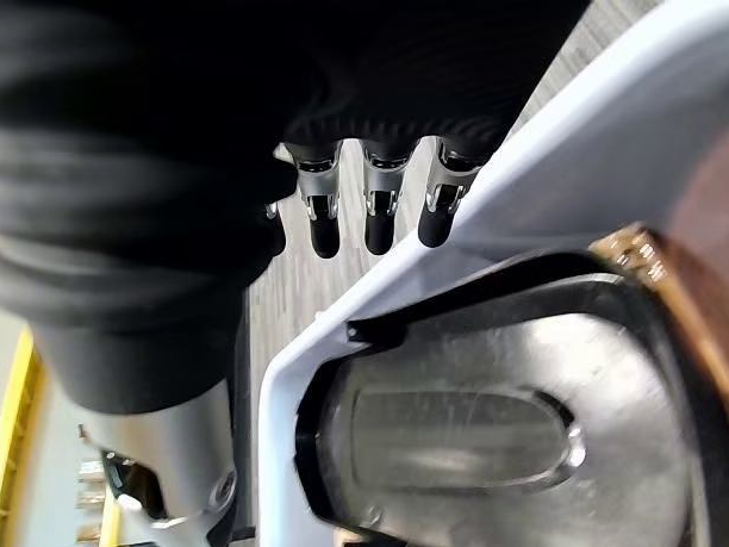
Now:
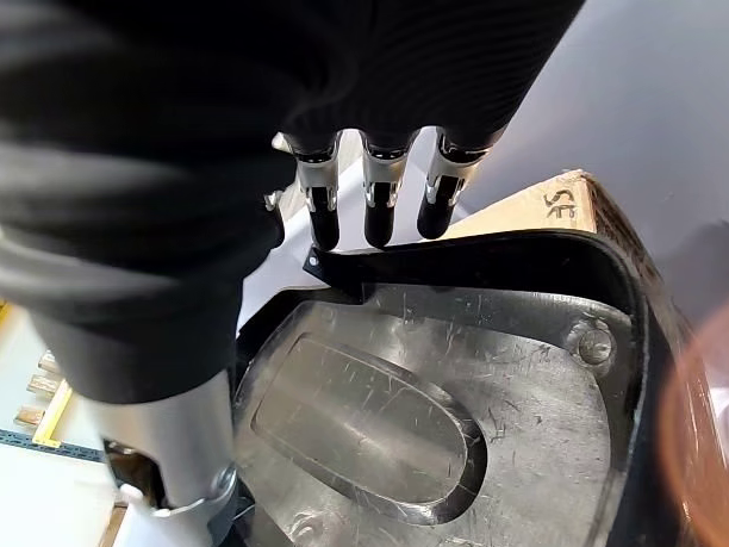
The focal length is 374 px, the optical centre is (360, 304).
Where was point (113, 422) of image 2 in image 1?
on the gripper
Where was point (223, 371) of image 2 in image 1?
on the gripper
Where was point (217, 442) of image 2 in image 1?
on the gripper
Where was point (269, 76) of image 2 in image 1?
on the gripper
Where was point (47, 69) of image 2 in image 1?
on the gripper
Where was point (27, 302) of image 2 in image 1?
on the gripper
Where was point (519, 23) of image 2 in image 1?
on the gripper
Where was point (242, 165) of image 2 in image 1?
on the gripper
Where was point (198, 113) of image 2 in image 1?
on the gripper
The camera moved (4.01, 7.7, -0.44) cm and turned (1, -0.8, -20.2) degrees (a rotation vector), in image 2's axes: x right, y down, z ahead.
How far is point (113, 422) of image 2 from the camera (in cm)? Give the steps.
Same point in image 1: it moves with the camera, so can't triangulate
Depth by eye ≈ 6.7 cm
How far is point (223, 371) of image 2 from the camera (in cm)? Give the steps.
Same point in image 1: it moves with the camera, so can't triangulate
Depth by eye ≈ 7.2 cm
